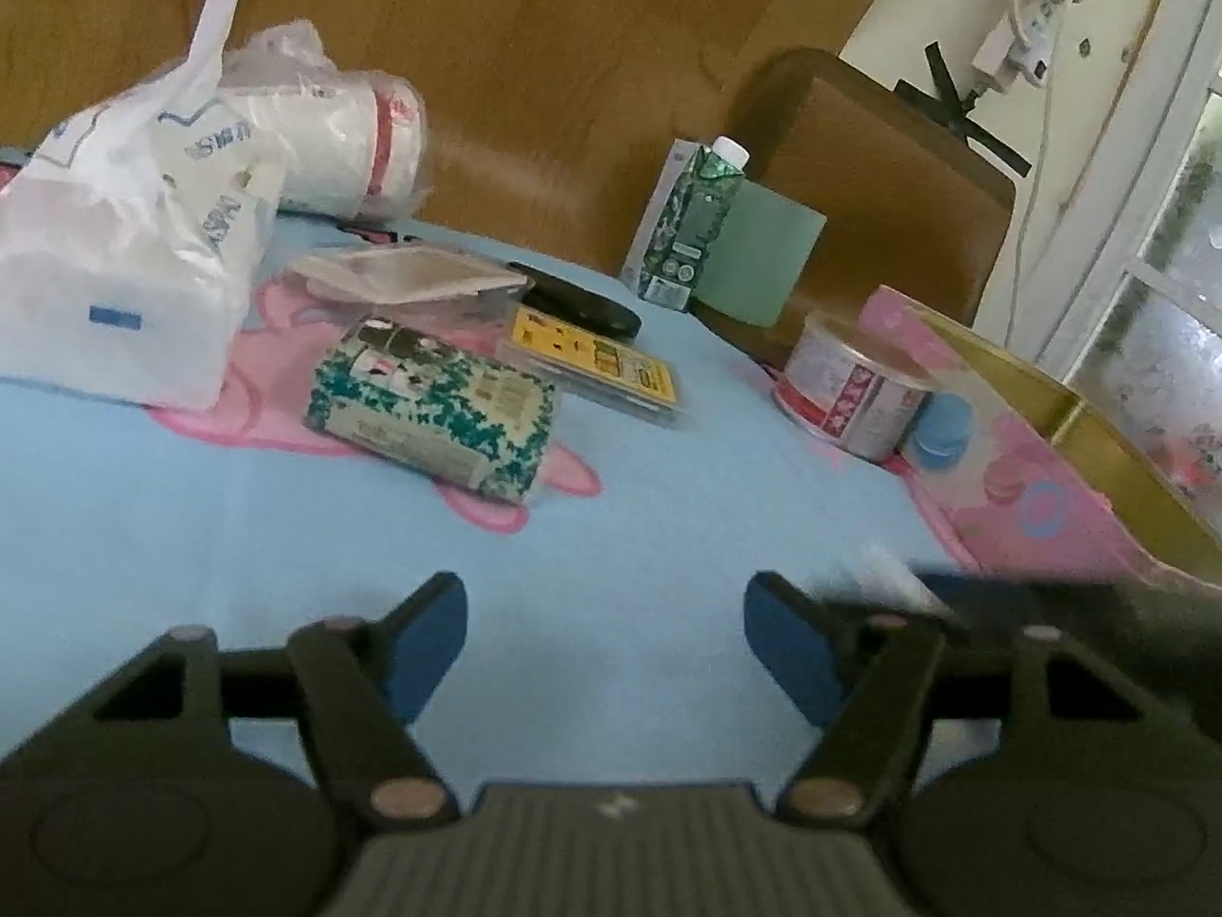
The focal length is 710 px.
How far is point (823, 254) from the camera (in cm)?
60.4
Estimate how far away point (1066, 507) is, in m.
0.29
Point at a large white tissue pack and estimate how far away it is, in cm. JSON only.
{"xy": [117, 260], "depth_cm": 15.2}
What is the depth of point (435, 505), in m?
0.20
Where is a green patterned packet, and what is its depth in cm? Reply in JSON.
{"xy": [401, 393], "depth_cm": 20.2}
